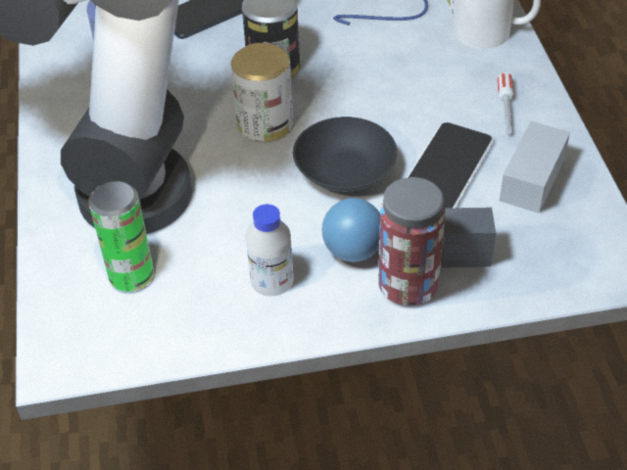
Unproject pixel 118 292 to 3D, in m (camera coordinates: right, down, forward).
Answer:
(-0.225, 0.066, 1.225)

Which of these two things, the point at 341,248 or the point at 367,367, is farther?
the point at 367,367

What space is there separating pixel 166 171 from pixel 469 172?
14.85 inches

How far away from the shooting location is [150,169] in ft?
3.99

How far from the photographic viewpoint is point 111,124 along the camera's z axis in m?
1.18

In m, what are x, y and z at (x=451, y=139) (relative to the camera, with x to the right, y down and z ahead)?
(0.178, -0.123, 1.373)

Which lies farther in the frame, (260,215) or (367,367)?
(367,367)

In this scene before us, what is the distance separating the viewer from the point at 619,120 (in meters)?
2.76

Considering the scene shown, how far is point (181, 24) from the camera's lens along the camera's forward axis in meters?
1.55

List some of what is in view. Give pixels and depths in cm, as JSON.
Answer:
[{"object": "jar", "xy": [410, 241], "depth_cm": 111.4}, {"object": "bowl", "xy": [345, 153], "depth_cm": 136.7}]

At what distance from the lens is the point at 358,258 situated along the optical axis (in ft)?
3.98

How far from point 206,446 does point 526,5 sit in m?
1.68

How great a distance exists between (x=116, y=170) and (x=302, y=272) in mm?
243

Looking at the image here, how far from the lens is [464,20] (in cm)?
149.0

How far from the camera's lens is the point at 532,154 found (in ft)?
4.25

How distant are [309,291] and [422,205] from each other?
190 millimetres

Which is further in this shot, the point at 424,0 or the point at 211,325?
the point at 424,0

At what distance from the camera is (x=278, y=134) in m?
1.38
